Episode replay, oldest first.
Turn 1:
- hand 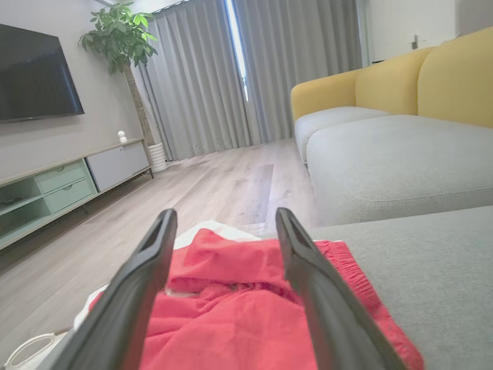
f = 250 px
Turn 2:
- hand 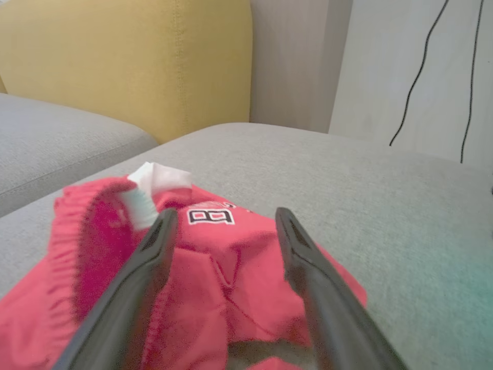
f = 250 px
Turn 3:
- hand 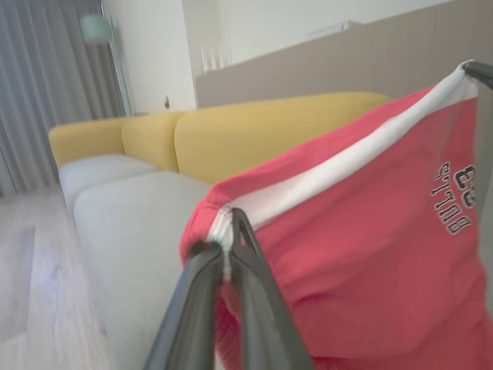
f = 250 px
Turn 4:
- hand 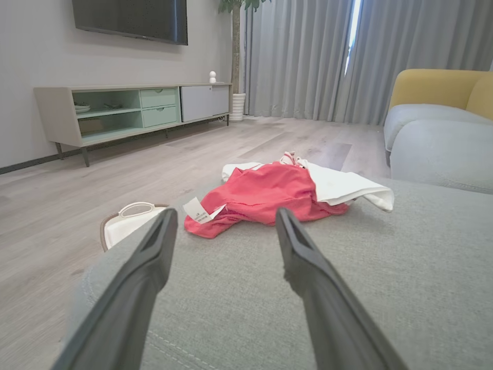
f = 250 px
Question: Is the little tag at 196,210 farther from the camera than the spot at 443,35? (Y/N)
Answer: N.

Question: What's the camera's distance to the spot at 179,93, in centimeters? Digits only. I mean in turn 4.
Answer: 226

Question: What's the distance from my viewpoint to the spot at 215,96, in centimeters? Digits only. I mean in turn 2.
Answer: 62

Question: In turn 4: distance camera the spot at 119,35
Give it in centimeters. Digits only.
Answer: 199

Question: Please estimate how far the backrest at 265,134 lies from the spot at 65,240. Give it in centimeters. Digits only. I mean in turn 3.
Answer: 142

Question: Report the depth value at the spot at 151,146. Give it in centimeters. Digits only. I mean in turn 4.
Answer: 218

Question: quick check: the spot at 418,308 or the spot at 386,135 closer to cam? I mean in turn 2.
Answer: spot at 418,308

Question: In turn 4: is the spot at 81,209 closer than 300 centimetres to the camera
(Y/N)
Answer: Y.

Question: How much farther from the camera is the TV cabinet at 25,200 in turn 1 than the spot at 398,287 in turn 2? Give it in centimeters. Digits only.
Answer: 136

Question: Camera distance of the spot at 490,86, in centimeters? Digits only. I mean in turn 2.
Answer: 68

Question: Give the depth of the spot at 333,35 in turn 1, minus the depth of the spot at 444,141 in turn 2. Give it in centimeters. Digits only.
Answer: 246

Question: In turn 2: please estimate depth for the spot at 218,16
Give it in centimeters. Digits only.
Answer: 55

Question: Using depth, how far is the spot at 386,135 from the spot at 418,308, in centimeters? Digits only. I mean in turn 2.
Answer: 83

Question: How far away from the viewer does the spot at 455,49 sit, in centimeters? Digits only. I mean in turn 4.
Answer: 294

